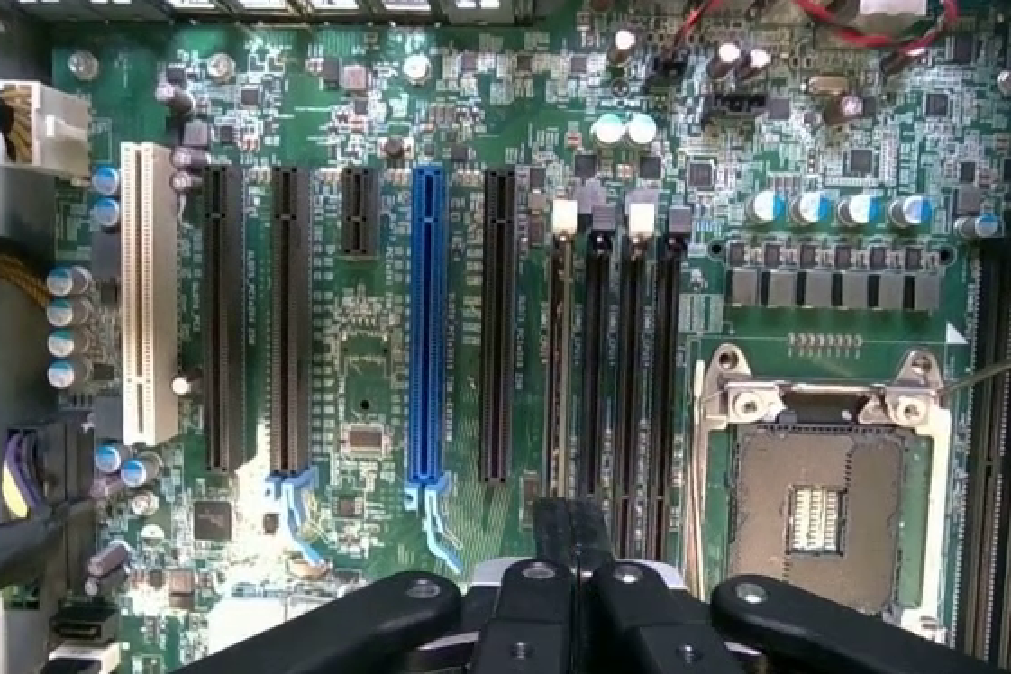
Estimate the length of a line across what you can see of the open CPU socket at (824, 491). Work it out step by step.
Physical size ~ 6.3 cm
Opposite edges: (732, 489), (945, 495)
Size in pixels = sqrt((945 - 732)**2 + (495 - 489)**2) = 213 px
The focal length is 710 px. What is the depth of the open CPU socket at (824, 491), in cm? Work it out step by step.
Depth = focal length * physical size / size in pixels = 710 * 6.3 / 213 = 21.0 cm
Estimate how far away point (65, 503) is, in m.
0.198
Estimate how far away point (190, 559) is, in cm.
21.6
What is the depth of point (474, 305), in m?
0.208
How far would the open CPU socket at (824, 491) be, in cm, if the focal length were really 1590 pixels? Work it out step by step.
Depth = focal length * physical size / size in pixels = 1590 * 6.3 / 213 = 47.0 cm
